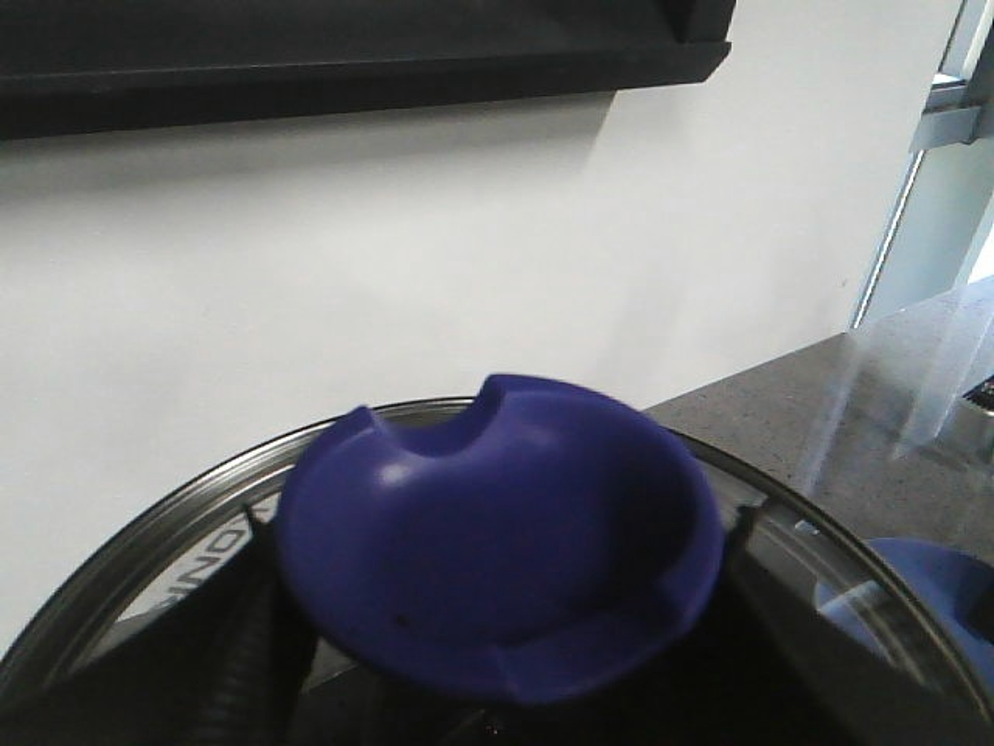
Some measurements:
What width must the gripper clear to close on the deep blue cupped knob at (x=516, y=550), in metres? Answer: Edge to edge, the deep blue cupped knob at (x=516, y=550) spans 0.052 m.
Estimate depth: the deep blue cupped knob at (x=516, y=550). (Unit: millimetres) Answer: From the lens, the deep blue cupped knob at (x=516, y=550) is about 100 mm away.
